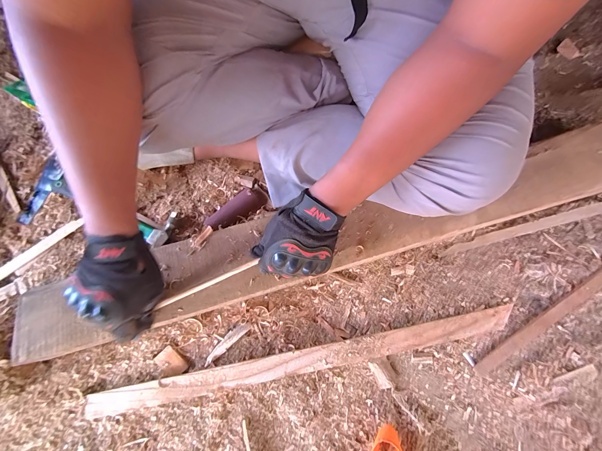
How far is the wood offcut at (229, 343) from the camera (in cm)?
45.2
